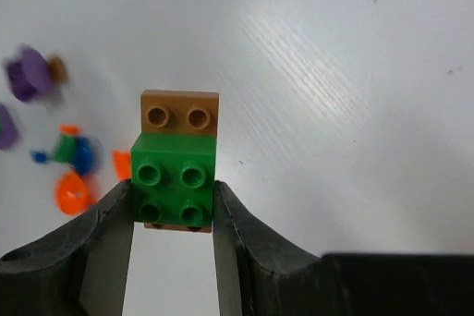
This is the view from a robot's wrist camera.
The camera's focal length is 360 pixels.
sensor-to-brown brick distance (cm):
14.5
